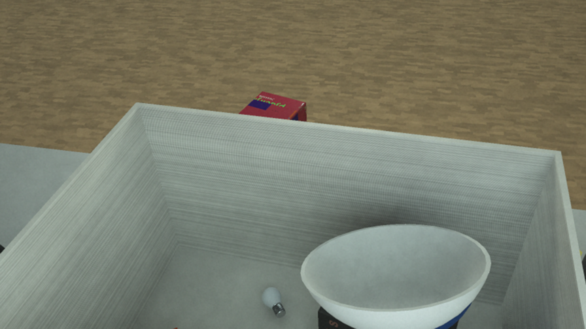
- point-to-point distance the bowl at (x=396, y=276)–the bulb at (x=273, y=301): 188 millimeters
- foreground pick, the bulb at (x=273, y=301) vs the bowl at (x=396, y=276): The bowl
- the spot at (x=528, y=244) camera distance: 484 millimeters
